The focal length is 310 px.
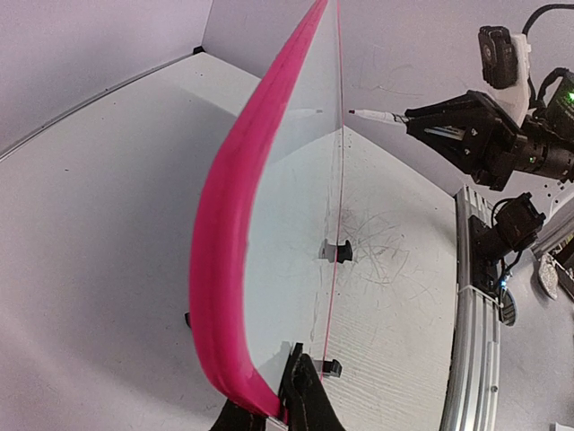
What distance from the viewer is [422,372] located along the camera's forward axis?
341 millimetres

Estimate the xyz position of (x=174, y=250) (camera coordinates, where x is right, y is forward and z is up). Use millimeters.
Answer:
(-121, 337, -46)

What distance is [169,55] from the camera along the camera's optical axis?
0.605 meters

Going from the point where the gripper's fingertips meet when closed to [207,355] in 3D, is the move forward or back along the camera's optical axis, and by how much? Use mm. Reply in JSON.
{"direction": "back", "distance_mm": 46}

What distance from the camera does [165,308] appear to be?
0.292 m

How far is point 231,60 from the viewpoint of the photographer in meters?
0.708

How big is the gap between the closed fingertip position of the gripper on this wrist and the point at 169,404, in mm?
218

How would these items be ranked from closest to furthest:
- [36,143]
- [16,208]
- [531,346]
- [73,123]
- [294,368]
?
[294,368] → [16,208] → [36,143] → [73,123] → [531,346]

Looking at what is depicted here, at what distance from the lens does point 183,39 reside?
2.027 ft

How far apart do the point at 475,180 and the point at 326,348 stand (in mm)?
242

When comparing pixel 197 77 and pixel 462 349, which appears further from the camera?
pixel 197 77

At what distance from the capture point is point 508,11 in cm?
38.7

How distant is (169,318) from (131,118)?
0.330m

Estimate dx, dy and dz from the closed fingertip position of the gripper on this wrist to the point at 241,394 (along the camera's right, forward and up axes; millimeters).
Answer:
(-8, -40, 15)

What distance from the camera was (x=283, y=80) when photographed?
66 millimetres

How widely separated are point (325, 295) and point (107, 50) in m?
0.539

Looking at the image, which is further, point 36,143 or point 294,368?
point 36,143

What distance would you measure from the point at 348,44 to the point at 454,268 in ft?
1.635

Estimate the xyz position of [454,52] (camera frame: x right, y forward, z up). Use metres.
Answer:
(0.354, 0.492, 0.318)

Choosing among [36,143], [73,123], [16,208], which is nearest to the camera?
[16,208]

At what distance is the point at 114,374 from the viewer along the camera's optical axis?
23.1 centimetres

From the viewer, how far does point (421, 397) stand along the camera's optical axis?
0.316m

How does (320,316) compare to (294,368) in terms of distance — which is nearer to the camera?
(294,368)

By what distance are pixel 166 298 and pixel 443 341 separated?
1.272 ft

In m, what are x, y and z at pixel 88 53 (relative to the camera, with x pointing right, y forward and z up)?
(-0.323, 0.399, 0.264)

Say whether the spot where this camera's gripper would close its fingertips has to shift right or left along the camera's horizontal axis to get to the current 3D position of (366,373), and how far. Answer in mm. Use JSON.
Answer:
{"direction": "right", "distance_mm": 104}

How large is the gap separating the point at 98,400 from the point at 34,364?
0.074m
